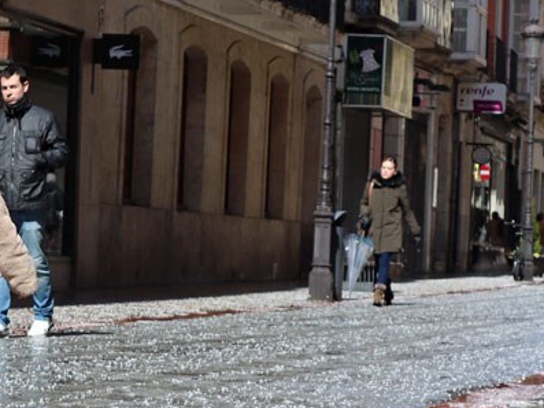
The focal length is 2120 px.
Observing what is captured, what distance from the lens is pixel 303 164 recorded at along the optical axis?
3752cm

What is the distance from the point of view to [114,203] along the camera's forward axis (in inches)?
1083

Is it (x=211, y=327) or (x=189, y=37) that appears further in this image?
(x=189, y=37)

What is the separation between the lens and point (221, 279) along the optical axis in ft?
106

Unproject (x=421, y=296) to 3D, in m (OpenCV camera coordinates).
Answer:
(2.11, 1.31, 30.22)

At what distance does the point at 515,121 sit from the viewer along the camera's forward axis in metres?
61.2

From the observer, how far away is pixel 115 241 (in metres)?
27.5

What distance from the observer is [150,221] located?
28.9 metres

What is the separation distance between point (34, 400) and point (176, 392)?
1.14m

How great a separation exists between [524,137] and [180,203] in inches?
1439

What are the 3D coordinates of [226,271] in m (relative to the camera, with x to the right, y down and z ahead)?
(-0.69, 1.04, 32.60)

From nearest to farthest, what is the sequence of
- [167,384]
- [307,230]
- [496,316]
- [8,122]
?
[167,384]
[8,122]
[496,316]
[307,230]

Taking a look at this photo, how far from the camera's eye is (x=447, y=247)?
170 ft

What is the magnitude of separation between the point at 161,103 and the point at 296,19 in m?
4.98

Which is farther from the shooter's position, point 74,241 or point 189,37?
point 189,37

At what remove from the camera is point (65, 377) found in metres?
12.0

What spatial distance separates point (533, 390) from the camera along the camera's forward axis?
1232 cm

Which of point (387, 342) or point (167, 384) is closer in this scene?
point (167, 384)

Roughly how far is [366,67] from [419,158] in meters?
9.07

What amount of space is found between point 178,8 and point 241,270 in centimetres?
509

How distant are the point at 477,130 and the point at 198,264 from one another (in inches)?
988

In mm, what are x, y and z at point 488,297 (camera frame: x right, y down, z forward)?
(3134, 1364, 31003)

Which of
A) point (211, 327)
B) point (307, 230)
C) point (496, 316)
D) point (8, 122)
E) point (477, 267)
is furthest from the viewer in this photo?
point (477, 267)
